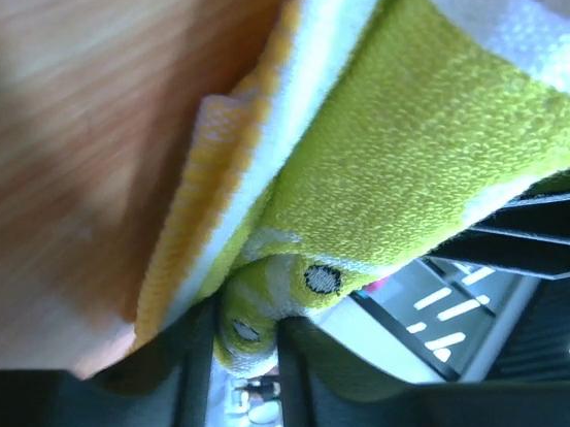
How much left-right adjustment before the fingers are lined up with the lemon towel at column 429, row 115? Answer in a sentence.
To be in line with the lemon towel at column 429, row 115, the fingertips should slide 1.2in to the right.
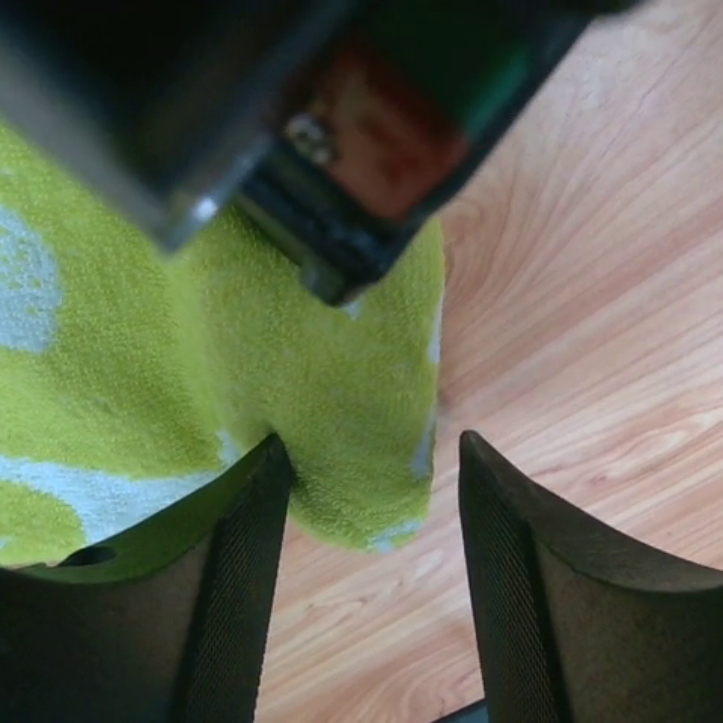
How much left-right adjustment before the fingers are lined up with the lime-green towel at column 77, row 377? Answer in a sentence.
To be in line with the lime-green towel at column 77, row 377, the fingertips should slide 2.6in to the left.
